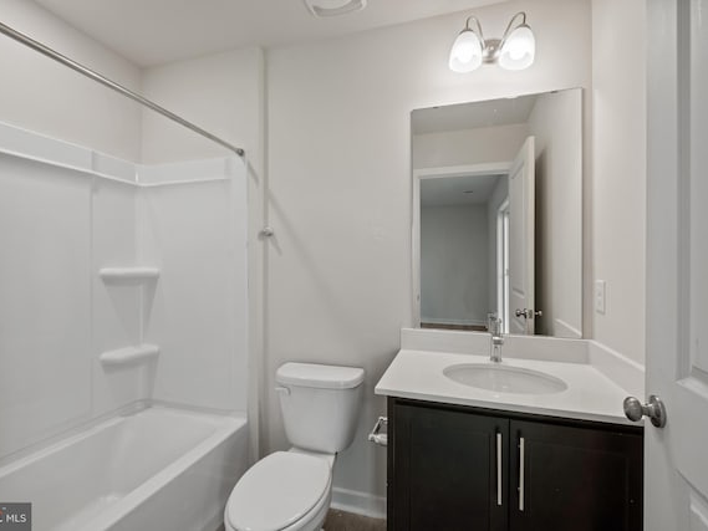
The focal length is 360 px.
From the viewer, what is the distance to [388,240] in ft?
5.91

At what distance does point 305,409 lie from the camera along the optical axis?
1690 millimetres

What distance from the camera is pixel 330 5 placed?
160 centimetres

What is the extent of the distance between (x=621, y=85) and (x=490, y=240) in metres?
0.73

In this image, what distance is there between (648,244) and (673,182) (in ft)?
0.52

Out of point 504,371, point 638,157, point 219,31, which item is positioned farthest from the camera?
point 219,31

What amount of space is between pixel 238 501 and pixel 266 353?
0.78 m

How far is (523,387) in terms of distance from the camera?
1496mm

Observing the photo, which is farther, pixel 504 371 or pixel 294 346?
pixel 294 346

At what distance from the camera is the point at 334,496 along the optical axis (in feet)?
6.13

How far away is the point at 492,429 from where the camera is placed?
3.80ft

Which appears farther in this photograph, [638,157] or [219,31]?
[219,31]

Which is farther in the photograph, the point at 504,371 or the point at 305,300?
the point at 305,300

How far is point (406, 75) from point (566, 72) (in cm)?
69

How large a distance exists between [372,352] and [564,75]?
4.94ft

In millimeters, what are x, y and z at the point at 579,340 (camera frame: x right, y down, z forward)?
(939, 313, 1545)

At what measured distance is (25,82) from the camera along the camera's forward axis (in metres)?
1.58

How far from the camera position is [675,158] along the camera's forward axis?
0.72 m

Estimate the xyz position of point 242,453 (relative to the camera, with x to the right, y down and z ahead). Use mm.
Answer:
(-587, 983, 1878)

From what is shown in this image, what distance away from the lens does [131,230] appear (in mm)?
2111

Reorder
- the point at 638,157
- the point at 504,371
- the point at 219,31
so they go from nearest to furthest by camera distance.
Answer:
1. the point at 638,157
2. the point at 504,371
3. the point at 219,31

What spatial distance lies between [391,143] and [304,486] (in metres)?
1.54

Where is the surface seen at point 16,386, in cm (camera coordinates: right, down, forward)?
(-145, 52, 151)
